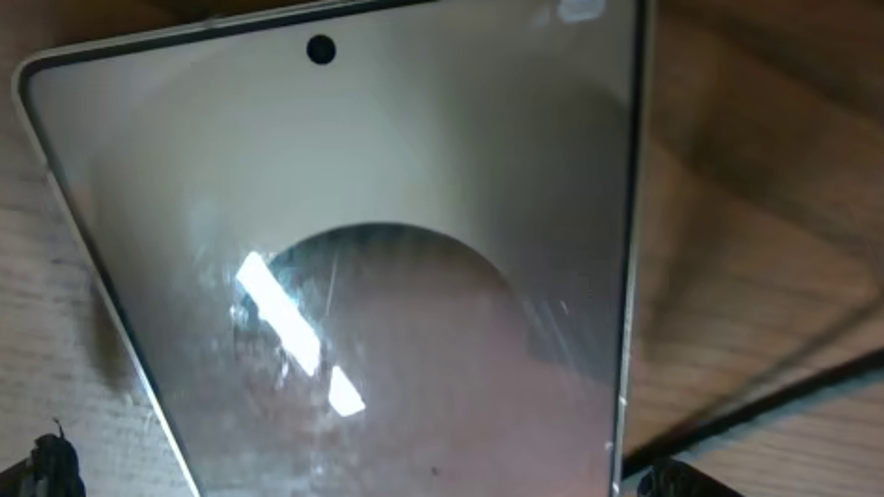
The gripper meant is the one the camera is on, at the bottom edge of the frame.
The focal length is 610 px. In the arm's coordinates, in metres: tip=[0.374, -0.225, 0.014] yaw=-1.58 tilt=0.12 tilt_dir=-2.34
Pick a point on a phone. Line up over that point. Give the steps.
Phone: at (346, 165)
Where the gripper would land: (363, 421)
Offset right in the image ≈ -0.002 m
Offset up in the image ≈ 0.049 m
Image right, in the arm's axes = (cos(yaw), sin(yaw)) = (cos(-1.58), sin(-1.58)) = (-0.009, -1.000)
Image up, in the arm's axes = (-sin(yaw), cos(yaw)) = (1.000, -0.009)
Move = offset right · image right + offset up · image up = -0.002 · (-0.009, -1.000) + 0.049 · (1.000, -0.009) = (0.049, 0.002) m
Goal = tip + move = (0.374, -0.225) + (0.049, 0.002) = (0.423, -0.223) m
Length of the move = √(0.049² + 0.002²) = 0.049 m
Lined up before moving (within 0.02 m)? 0.049 ≥ 0.02, so no
